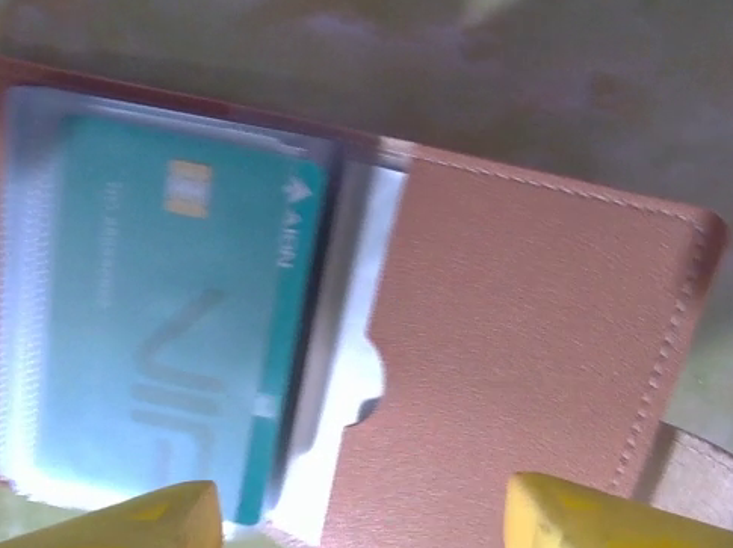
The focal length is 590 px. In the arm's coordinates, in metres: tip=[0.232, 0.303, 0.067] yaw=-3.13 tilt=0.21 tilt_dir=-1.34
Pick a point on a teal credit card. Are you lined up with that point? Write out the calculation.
Teal credit card: at (185, 233)
Where the gripper would land: (369, 395)
Gap right in the image ≈ -0.038 m
Gap up in the image ≈ 0.038 m
Image right, in the arm's axes = (cos(yaw), sin(yaw)) = (cos(-3.13), sin(-3.13)) = (-1.000, -0.012)
Image up, in the arm's axes = (-sin(yaw), cos(yaw)) = (0.012, -1.000)
Move = gap right × image right + gap up × image up = -0.038 × (-1.000, -0.012) + 0.038 × (0.012, -1.000) = (0.038, -0.038) m
Target = tip + move = (0.232, 0.303) + (0.038, -0.038) = (0.270, 0.265) m
Distance to move = √(0.038² + (-0.038)²) = 0.054 m
Lined up (within 0.02 m)? 0.054 ≥ 0.02, so no
